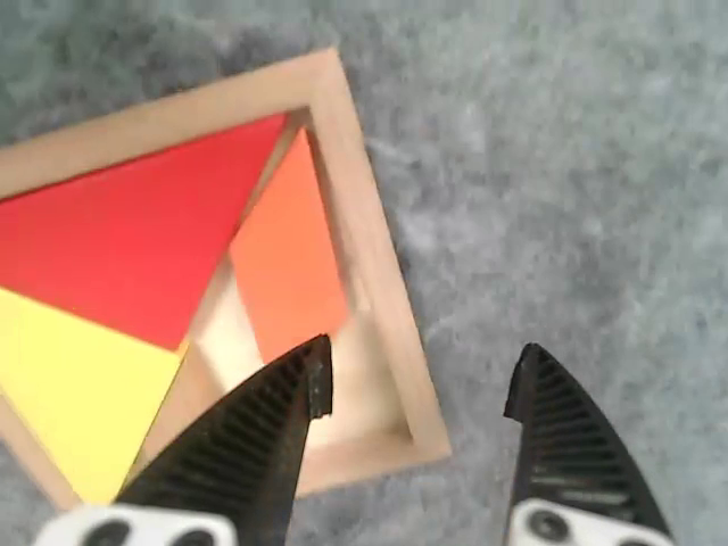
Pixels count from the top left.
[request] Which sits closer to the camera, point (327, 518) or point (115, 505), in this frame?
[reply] point (115, 505)
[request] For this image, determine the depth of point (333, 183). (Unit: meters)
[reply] 0.12 m
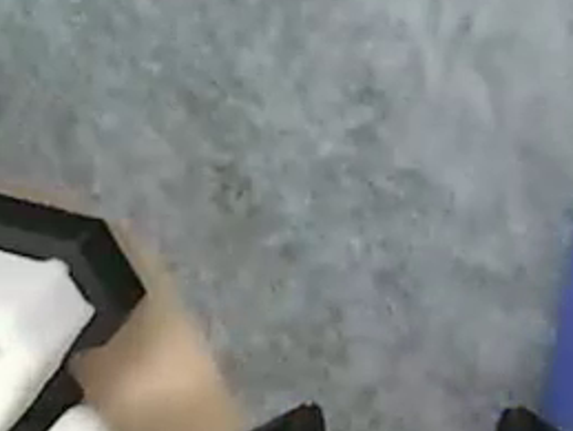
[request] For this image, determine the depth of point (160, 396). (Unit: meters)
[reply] 0.16 m
